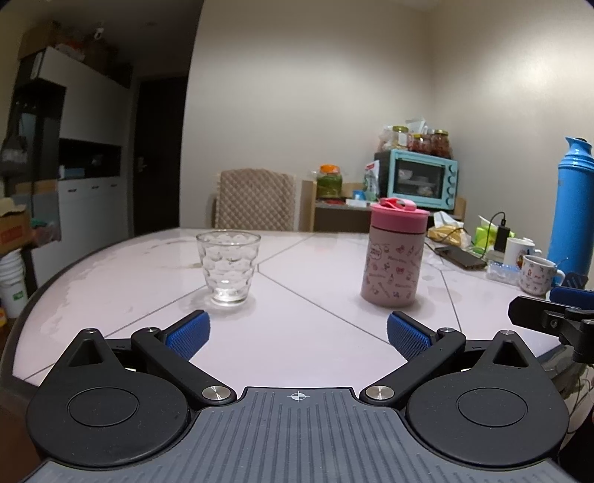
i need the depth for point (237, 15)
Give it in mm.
1288 millimetres

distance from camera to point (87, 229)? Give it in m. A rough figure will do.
2.01 metres

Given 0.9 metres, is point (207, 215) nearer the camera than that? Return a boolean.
false

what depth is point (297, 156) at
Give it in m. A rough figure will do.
1.55 metres

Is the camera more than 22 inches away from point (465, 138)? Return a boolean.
true

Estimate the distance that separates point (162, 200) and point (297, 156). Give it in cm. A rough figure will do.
203 centimetres

